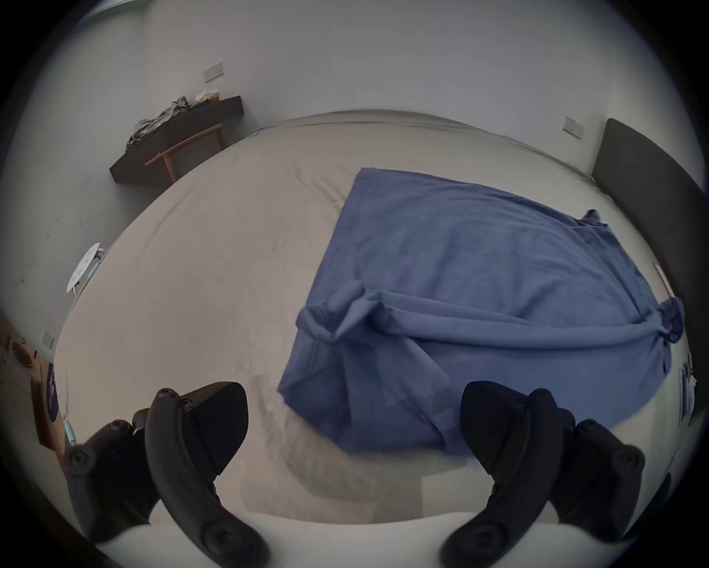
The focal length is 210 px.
[request] How long would a straight line from the surface at x=386, y=403 to the surface at x=403, y=424 be? Use inches. Number only.
[reply] 0.7
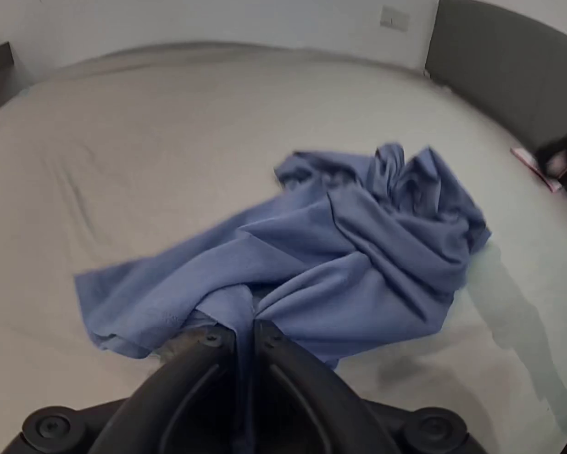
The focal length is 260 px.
[request] How long would a straight line from the surface at x=212, y=213 to the surface at x=178, y=181 be? Use inches. Number only.
[reply] 3.1
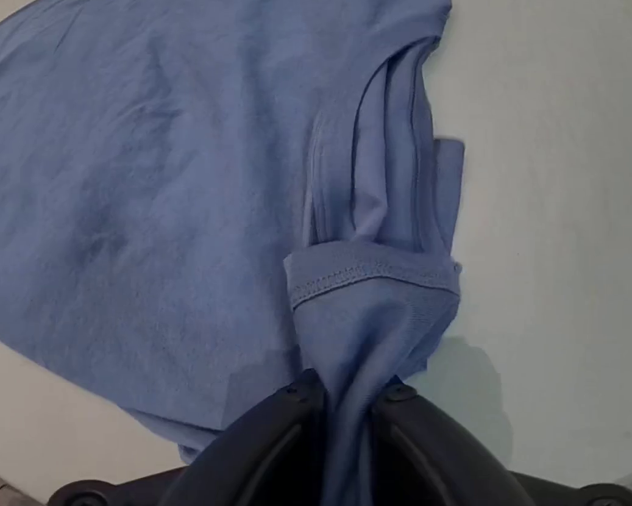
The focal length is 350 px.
[request] How long would a straight line from the surface at x=392, y=197 to the surface at x=105, y=98 be? Use inches. Number only.
[reply] 8.4
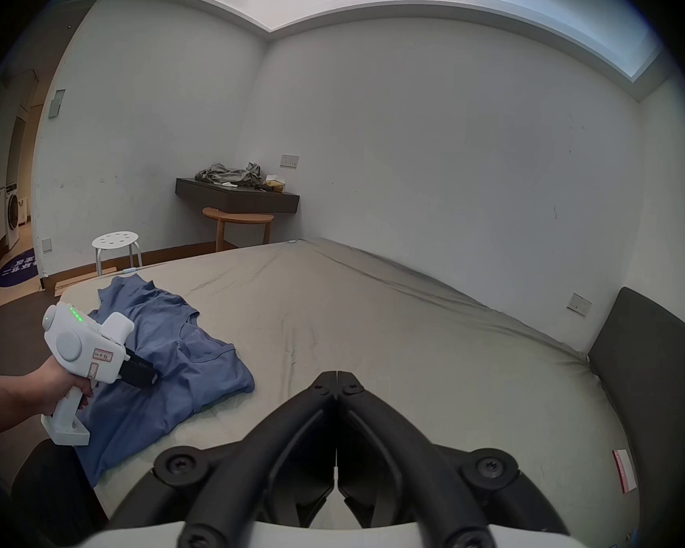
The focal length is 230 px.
[request] How long would a straight line from the surface at x=490, y=441 to the surface at x=213, y=284 be? Use inches. Number only.
[reply] 34.7
